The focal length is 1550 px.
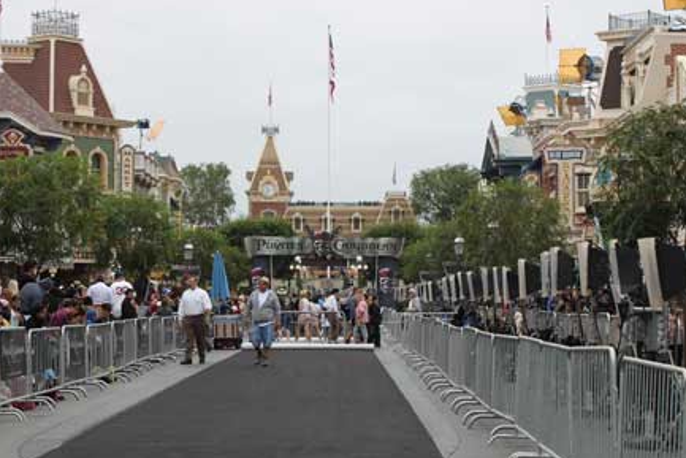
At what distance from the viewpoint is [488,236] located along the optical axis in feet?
189

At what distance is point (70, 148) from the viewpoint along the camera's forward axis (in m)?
77.2

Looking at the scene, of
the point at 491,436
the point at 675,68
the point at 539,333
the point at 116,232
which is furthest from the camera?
the point at 116,232

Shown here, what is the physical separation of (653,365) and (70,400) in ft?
45.8

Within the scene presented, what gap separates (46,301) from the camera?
2534cm

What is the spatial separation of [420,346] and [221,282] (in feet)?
52.6

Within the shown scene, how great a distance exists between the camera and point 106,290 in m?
31.1

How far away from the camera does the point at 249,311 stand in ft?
111

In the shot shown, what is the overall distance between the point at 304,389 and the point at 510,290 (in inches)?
159

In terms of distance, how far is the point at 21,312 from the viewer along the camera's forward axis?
24585 millimetres

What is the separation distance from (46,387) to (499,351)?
6955mm

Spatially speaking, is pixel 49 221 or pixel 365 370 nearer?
pixel 365 370

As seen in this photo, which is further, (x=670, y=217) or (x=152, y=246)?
(x=152, y=246)

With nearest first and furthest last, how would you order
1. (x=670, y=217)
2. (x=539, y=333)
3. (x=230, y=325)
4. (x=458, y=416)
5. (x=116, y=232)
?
1. (x=458, y=416)
2. (x=539, y=333)
3. (x=670, y=217)
4. (x=230, y=325)
5. (x=116, y=232)

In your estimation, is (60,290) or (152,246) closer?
(60,290)

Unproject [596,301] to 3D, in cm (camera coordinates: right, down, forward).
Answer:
(367, 105, 2243)

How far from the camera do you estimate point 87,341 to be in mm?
23894

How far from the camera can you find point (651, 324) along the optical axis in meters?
17.4

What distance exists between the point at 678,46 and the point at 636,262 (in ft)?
127

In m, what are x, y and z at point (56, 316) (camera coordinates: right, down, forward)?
(-4.46, 1.35, 23.95)

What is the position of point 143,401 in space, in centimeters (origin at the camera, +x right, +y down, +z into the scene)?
(-276, 238, 2128)

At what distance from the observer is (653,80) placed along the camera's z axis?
54.7m

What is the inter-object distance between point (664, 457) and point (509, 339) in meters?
7.26
